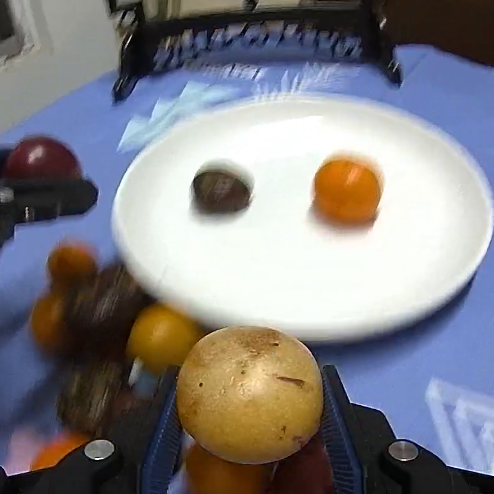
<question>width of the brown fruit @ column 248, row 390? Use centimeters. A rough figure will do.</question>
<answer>4 centimeters</answer>
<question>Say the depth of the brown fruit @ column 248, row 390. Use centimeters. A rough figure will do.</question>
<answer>10 centimeters</answer>
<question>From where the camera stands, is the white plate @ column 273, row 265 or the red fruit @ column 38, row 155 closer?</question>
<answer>the red fruit</answer>
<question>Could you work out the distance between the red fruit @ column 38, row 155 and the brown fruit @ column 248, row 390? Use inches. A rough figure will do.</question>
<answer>5 inches</answer>
